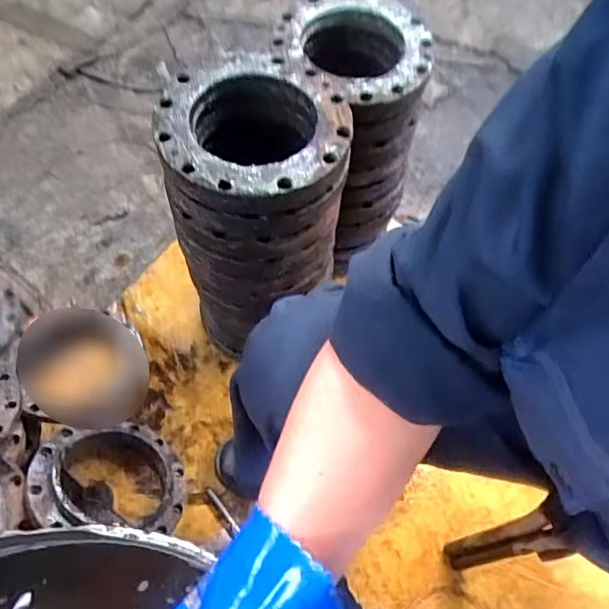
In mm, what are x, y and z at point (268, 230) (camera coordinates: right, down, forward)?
(-37, -76, 564)

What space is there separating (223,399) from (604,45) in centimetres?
72.5

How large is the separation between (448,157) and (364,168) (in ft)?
1.385

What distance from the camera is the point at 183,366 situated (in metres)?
0.874

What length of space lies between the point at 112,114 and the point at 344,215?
708 mm

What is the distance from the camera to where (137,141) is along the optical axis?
45.25 inches

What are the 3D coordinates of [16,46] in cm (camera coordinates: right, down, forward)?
(-70.9, -63.6, 135.1)

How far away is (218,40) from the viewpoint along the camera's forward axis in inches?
57.92

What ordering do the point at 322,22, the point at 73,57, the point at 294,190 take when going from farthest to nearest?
the point at 73,57
the point at 322,22
the point at 294,190

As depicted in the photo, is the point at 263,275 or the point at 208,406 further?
the point at 208,406

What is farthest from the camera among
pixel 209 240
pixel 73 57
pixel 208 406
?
pixel 73 57

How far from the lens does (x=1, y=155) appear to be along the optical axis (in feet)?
3.772

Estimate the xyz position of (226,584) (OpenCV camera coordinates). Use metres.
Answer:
(-0.041, 0.147, 0.288)

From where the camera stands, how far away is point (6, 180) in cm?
110.8

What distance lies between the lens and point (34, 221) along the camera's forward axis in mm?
1031

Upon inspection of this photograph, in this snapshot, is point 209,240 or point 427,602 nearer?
point 209,240

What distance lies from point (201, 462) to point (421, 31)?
64.8cm

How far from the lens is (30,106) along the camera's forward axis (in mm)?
1227

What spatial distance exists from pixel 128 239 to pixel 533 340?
872 mm

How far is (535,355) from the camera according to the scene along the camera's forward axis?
0.836 feet

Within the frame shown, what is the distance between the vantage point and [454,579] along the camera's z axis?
73.8 centimetres

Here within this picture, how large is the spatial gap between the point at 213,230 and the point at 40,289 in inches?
19.22

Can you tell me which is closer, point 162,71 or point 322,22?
point 322,22
